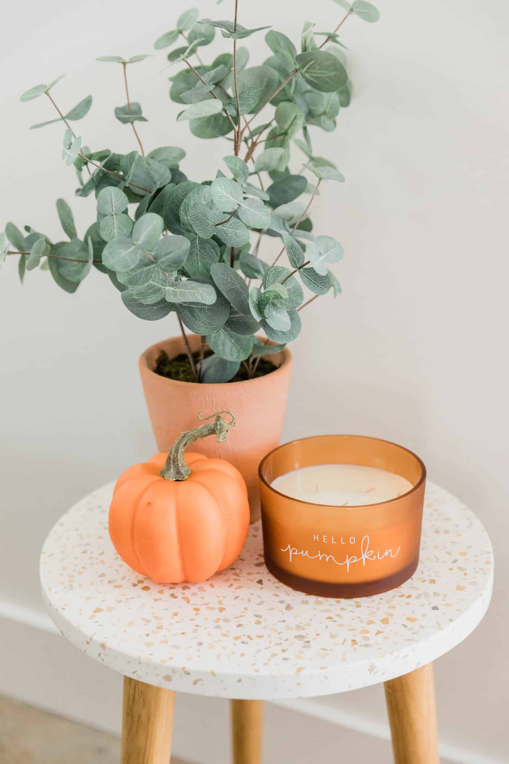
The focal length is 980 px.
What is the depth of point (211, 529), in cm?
73.5
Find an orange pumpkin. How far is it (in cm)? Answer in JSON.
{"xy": [181, 513], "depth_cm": 73.4}
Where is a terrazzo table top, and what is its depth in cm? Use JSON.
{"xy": [264, 611], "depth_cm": 73.4}
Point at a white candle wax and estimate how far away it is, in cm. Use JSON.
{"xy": [342, 484], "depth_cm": 79.9}
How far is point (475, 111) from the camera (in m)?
0.852
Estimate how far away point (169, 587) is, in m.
0.769
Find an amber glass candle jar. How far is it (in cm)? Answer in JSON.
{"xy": [342, 529], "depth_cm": 72.1}
